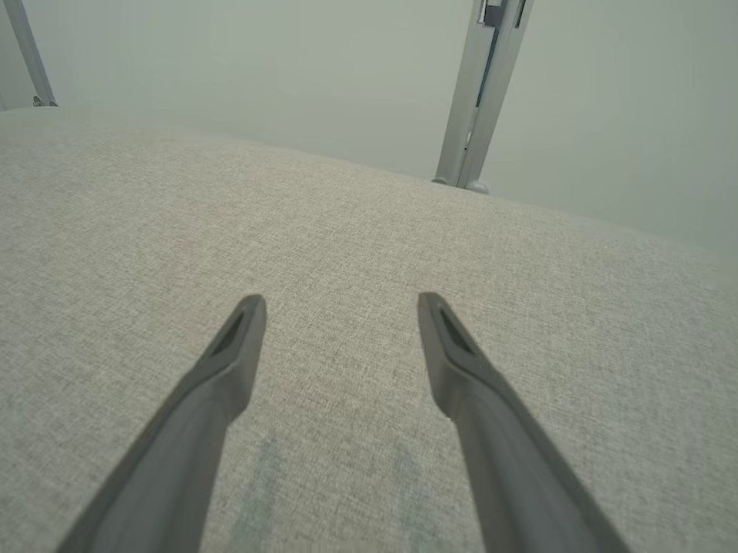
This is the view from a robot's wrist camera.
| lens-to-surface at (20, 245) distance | 20.5cm |
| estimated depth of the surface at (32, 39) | 77.4cm |
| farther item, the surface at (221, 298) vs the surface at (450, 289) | the surface at (450, 289) |
